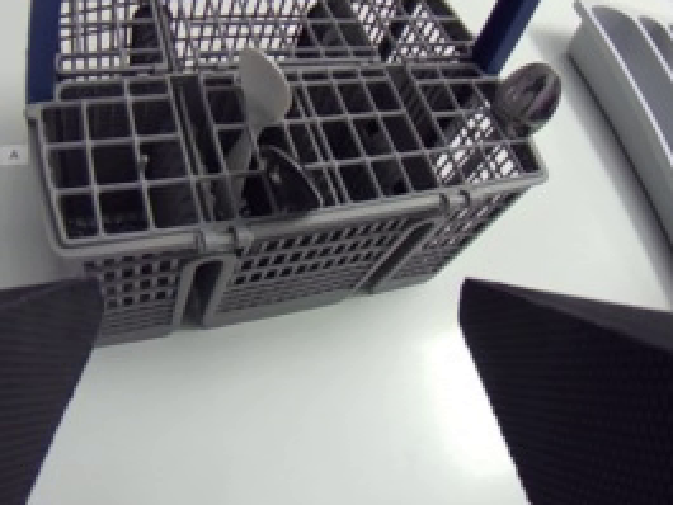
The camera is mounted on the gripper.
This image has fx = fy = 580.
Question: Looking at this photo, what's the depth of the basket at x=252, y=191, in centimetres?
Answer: The depth is 21.2 cm.

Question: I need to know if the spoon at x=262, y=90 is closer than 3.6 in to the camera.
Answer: No

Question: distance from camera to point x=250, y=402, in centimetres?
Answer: I'd estimate 29.0 cm.

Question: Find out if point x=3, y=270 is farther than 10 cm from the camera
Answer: Yes

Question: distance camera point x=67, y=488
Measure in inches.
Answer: That's 9.4 in.

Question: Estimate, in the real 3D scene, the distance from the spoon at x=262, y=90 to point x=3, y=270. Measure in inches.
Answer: About 7.0 in, straight-line.

